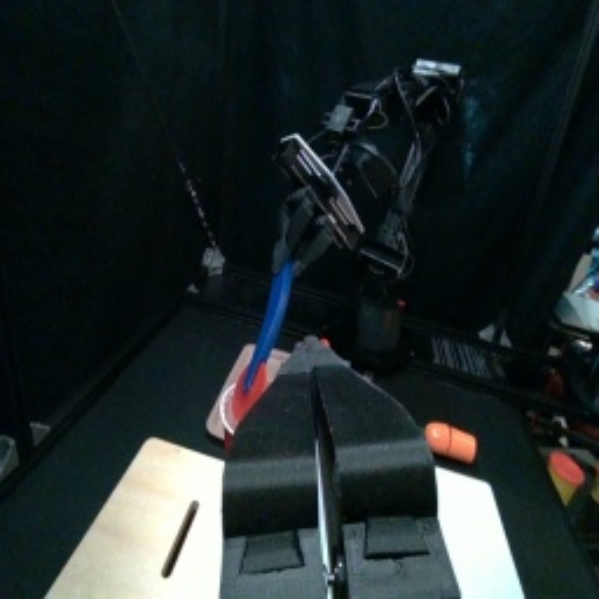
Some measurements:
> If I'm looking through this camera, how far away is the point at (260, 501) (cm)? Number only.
7.0
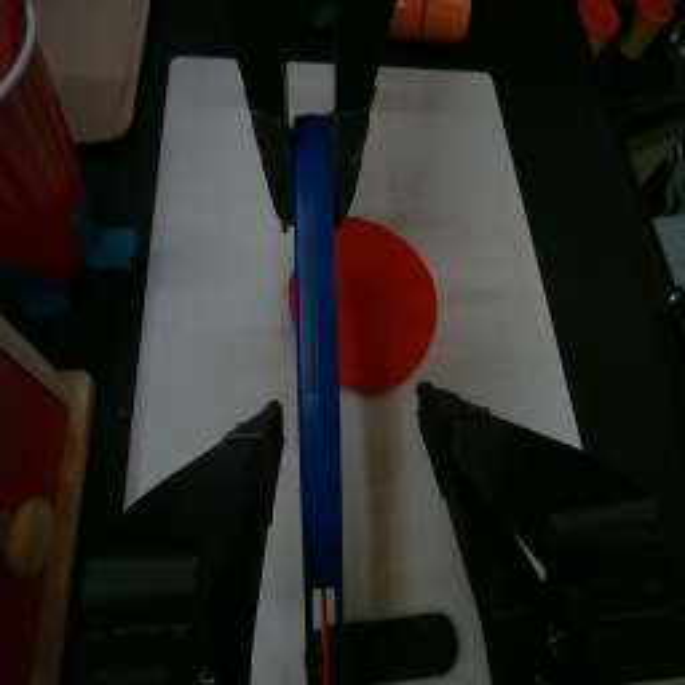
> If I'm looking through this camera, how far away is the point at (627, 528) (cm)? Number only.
7.2
